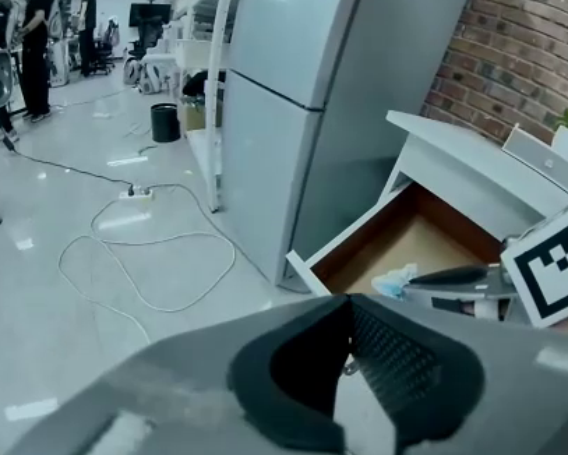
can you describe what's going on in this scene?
a gripper is in the foreground of an indoor workspace, next to a white cabinet with its drawer pulled open and a tall refrigerator. another gripper tip is reaching over the drawer near a crumpled light blue and white item. in the background there are people standing, office chairs, a black bin and a cable lying across the shiny floor.
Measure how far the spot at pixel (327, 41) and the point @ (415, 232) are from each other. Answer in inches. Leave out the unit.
16.3
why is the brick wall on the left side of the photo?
the brick wall is actually on the right side, behind the fridge and the cabinet.
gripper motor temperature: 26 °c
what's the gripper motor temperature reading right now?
26 °c
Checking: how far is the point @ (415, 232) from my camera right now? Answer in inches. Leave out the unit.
15.0
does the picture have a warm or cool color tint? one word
cool
